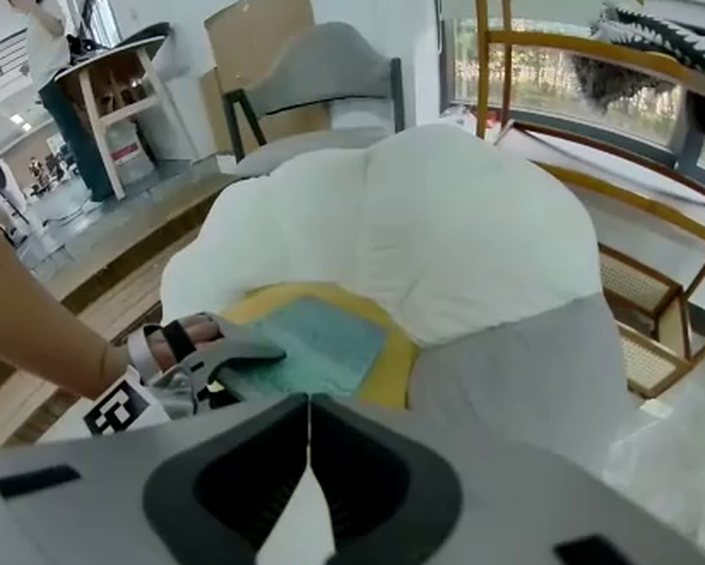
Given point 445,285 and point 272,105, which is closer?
point 445,285

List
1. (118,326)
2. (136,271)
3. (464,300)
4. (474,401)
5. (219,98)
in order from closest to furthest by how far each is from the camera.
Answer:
(474,401) < (464,300) < (118,326) < (136,271) < (219,98)

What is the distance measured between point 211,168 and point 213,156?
71mm

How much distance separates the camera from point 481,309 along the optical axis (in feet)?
1.23

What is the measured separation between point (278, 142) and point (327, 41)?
36.8 cm

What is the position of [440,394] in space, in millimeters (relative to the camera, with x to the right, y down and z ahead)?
(126, 157, 351)

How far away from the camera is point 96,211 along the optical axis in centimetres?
93.7

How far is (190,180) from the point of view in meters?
1.18

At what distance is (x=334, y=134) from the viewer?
0.72 m

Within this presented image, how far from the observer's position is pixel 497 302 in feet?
1.18

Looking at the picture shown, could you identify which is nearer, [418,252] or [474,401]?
[474,401]

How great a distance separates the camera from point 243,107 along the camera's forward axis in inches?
24.29

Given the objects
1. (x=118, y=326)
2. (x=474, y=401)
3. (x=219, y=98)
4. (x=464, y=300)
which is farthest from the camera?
(x=219, y=98)

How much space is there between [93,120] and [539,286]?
1626 mm

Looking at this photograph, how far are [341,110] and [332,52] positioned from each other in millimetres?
211

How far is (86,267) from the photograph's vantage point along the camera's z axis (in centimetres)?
69.1

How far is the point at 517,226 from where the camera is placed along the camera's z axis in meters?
0.34

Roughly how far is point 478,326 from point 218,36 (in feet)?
4.62

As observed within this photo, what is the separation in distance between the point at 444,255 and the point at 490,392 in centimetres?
20.9

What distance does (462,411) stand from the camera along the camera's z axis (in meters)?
0.32

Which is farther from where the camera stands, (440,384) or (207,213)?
(207,213)

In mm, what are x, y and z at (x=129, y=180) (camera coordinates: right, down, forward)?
(-1397, -644, 1199)

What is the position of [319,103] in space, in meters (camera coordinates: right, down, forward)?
(-0.104, -0.649, 0.814)
